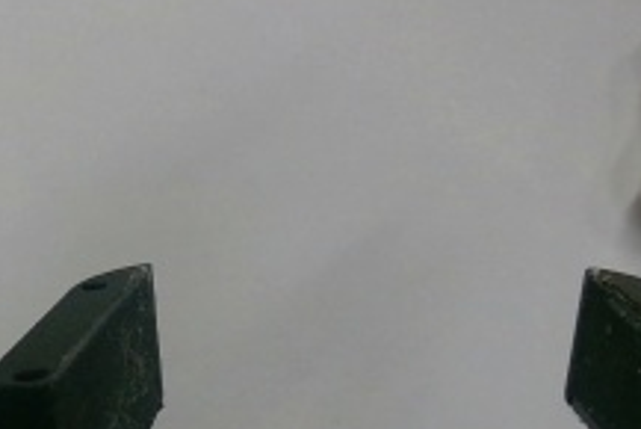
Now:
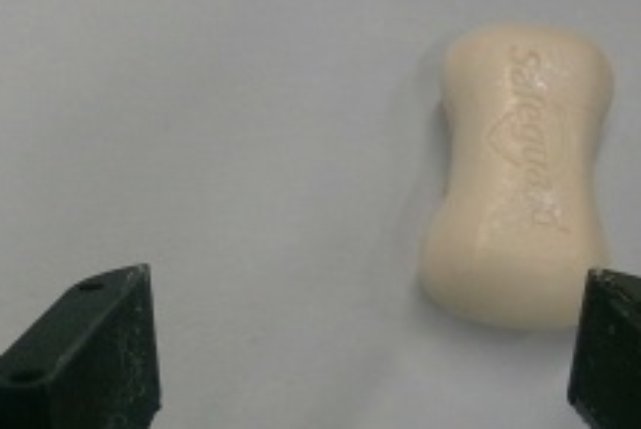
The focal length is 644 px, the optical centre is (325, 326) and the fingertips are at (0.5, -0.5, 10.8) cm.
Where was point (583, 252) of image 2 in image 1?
out of view
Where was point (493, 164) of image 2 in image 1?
out of view
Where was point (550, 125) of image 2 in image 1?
out of view
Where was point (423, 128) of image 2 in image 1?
[640, 95]
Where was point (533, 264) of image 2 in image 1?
out of view
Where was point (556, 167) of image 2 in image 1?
out of view
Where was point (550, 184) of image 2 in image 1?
out of view
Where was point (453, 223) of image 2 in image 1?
out of view
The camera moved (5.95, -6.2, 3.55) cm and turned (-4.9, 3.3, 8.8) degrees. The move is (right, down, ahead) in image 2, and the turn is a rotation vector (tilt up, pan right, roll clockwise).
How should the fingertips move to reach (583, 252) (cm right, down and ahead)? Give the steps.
Same point in image 1: out of view, so can't triangulate
Estimated depth ≈ 16.6 cm
Right of the camera = (x − centre x) × depth ÷ focal length = (583 − 325) × 16.6 ÷ 644 = 6.7 cm
Down from the camera = (y − centre y) × depth ÷ focal length = (252 − 326) × 16.6 ÷ 644 = -1.9 cm
Offset = (right, down, depth) − fingertips = (6.7, -1.9, 16.6) − (0.5, -0.5, 10.8) = (6.2, -1.4, 5.8) cm
Between the fingers? no
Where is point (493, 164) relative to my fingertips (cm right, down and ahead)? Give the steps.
Same point in image 1: out of view, so can't triangulate
Estimated depth ≈ 17.2 cm
Right of the camera = (x − centre x) × depth ÷ focal length = (493 − 325) × 17.2 ÷ 644 = 4.5 cm
Down from the camera = (y − centre y) × depth ÷ focal length = (164 − 326) × 17.2 ÷ 644 = -4.3 cm
Offset = (right, down, depth) − fingertips = (4.5, -4.3, 17.2) − (0.5, -0.5, 10.8) = (4.0, -3.8, 6.4) cm
Between the fingers? no
